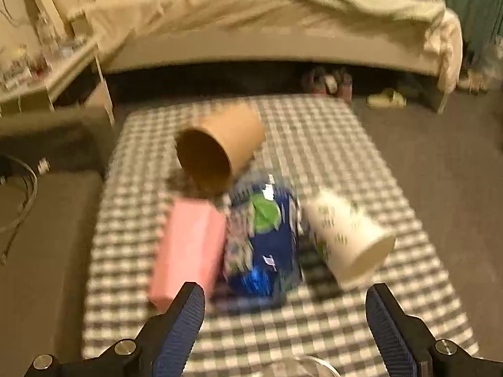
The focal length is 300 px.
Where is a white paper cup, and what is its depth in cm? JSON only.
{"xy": [352, 239], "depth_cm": 26.0}
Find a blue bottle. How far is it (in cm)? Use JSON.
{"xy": [266, 247], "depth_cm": 24.8}
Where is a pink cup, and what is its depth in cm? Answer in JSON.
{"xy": [188, 252], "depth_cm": 25.1}
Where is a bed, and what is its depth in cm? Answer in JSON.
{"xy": [276, 7], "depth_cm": 108.5}
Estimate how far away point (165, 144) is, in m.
0.42
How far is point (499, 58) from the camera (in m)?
1.81
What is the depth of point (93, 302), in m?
0.26
